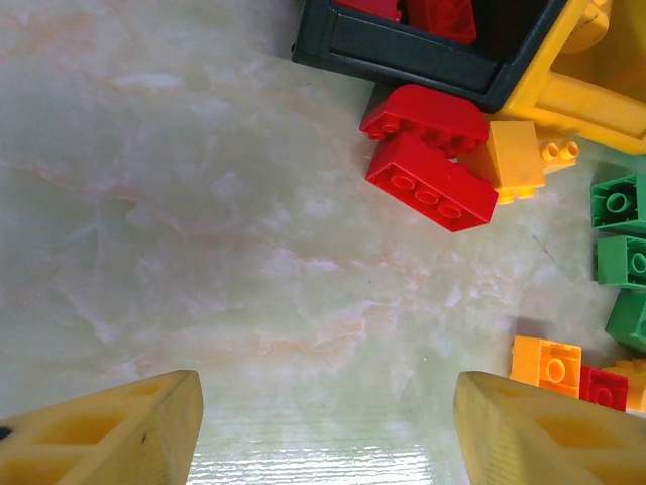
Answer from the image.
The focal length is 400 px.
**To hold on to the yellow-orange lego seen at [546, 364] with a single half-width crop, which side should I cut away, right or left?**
left

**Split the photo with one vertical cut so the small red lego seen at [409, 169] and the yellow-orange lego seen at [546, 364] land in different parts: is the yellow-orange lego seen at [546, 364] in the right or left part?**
right

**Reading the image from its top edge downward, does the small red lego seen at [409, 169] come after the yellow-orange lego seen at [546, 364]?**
no

